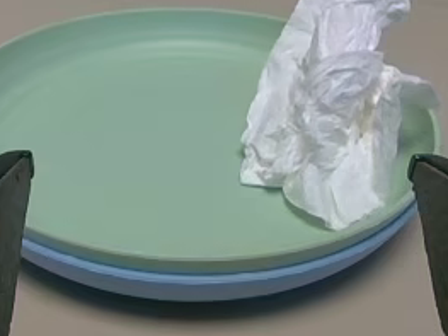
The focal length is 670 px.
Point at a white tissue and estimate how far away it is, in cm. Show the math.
Location: (322, 125)
Edge pixels: (274, 46), (401, 113)
Size in pixels = √((401 − 274)² + (113 − 46)²) = 144 px
Real size ≈ 5.6 cm
Depth = focal length × real size / size in pixels = 670 × 5.6 / 144 = 26.1 cm
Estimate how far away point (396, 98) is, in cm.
24.5
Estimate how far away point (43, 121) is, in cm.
30.0
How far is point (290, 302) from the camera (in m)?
0.216
